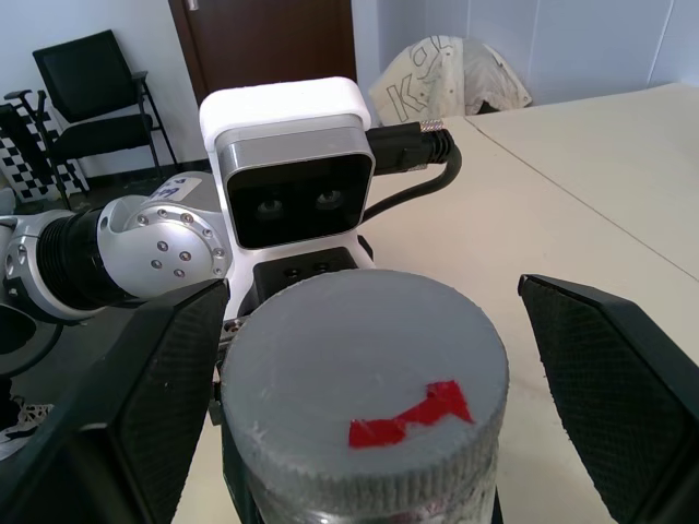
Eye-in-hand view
(1) Which one is farther, camera-wise: point (596, 477) or point (576, 217)? Tell me briefly.
Solution: Point (576, 217) lies farther out.
(2) Which is the more distant of point (569, 191) and point (291, 296)? Tell me briefly.
Solution: Point (569, 191), by depth.
(3) I need to know: is point (477, 64) nearer the camera than point (221, 96) is?
Solution: No
(4) What distance is point (554, 369) from the camera at (centimeters)? Tell me briefly.
Solution: I'd say 8.7 centimetres.
(5) I'd like to know the distance between point (576, 217) and point (569, 191). Measure in centimeters. Tell me briefly.
Solution: Estimated: 5.6 centimetres.
